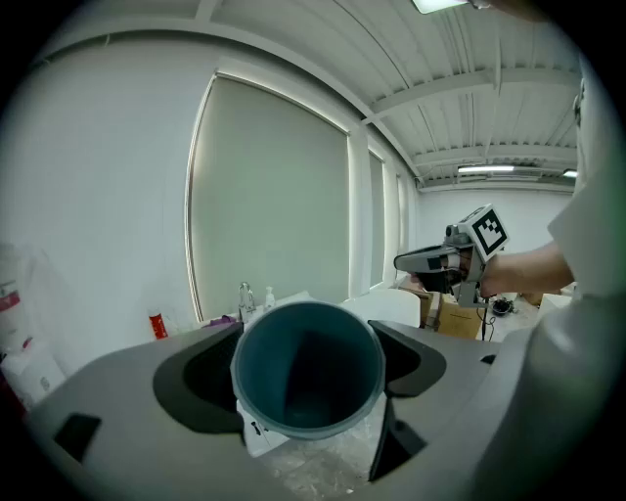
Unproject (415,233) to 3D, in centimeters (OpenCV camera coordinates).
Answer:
(251.2, -42.0, 314.8)

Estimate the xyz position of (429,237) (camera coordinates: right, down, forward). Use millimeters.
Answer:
(3099, -351, 3264)

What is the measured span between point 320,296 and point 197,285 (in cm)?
105.5

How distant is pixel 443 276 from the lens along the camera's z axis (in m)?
0.219

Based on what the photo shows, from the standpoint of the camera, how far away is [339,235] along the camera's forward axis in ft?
5.209

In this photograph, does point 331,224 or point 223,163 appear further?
point 331,224

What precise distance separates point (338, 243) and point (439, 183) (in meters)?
4.049

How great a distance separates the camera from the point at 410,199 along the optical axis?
289.6cm

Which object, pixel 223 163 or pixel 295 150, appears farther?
pixel 295 150

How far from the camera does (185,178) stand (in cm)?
54.7

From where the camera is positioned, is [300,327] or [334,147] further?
[334,147]

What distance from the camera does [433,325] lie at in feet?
4.586

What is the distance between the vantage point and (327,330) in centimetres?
9.3

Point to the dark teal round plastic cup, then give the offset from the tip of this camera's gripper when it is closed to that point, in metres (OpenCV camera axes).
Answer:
[308,371], offset (-0.011, 0.047, -0.008)

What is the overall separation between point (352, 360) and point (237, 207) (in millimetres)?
1008

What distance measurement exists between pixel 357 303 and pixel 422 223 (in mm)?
3458

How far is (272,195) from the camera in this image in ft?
3.413

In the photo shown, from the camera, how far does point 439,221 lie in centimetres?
308.0
